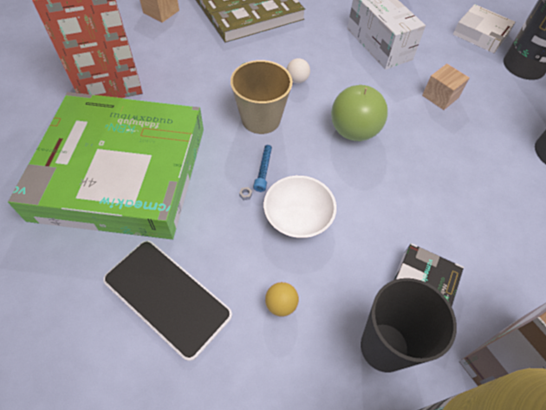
nearest pick (the phone at [168, 299], the bowl at [300, 206])	The phone.
the box at [87, 29] camera depth	22.8 inches.
range the bowl at [300, 206] to pixel [432, 354]	10.1 inches.
the box at [87, 29] ↔ the phone at [168, 299] distance	14.8 inches.
pixel [54, 75] range from camera	28.1 inches.
